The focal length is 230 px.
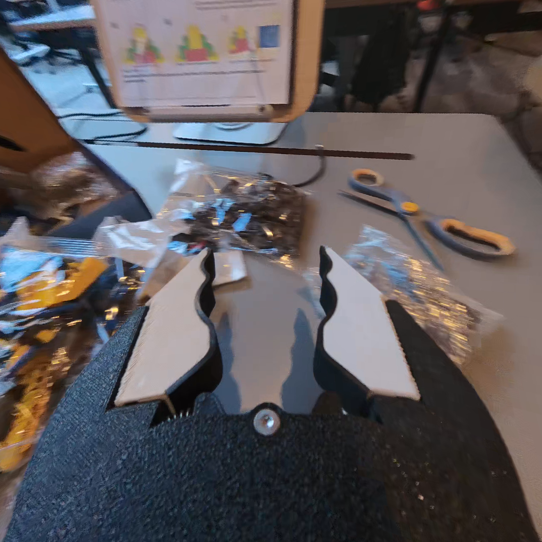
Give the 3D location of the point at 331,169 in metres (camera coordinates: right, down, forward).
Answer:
(0.098, -0.163, 0.378)

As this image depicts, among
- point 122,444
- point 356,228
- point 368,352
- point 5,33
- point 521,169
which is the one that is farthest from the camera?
point 5,33

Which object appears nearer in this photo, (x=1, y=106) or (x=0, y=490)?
(x=0, y=490)

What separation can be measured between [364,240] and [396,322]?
6.79 inches

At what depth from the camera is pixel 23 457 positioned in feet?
0.53

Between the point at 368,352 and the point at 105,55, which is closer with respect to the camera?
the point at 368,352

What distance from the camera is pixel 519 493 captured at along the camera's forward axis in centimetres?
4.5

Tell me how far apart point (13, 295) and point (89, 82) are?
4.42 meters

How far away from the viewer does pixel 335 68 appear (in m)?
2.02

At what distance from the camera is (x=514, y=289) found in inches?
9.11

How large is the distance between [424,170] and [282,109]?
237 millimetres

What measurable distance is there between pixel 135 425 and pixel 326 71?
8.813 ft

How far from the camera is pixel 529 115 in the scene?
1.18 metres

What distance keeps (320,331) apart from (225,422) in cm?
4.2

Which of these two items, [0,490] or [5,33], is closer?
[0,490]

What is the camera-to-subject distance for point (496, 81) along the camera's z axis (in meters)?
2.11

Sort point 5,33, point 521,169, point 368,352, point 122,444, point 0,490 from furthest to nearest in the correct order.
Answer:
1. point 5,33
2. point 521,169
3. point 0,490
4. point 368,352
5. point 122,444

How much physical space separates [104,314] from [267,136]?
41.7cm

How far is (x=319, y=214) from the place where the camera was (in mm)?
318

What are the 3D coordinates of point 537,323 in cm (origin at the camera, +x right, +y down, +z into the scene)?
(23.7, 4.7, 21.0)

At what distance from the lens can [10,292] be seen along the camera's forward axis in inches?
6.80

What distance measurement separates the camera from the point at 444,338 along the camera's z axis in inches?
7.13

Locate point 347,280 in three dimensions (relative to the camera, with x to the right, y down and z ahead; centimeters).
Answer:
(3.4, 0.4, 10.5)
